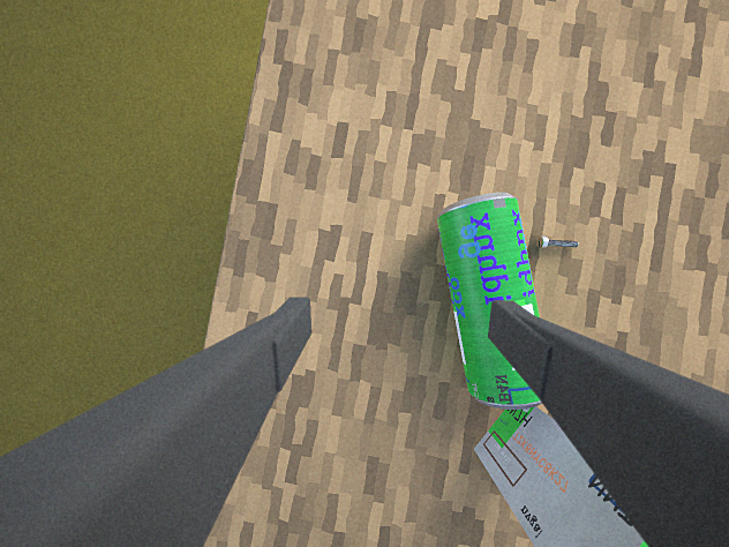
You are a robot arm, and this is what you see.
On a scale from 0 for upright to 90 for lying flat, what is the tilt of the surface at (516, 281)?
~76°
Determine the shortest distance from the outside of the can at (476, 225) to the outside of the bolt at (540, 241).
~0.029 m
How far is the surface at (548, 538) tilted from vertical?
~0°
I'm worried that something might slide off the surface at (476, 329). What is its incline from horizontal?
~49°
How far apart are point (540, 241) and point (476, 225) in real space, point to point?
~0.079 m
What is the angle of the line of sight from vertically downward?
~3°
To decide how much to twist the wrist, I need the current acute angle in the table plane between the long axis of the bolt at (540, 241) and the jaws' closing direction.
~3°
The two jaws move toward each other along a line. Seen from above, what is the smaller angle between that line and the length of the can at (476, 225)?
~79°
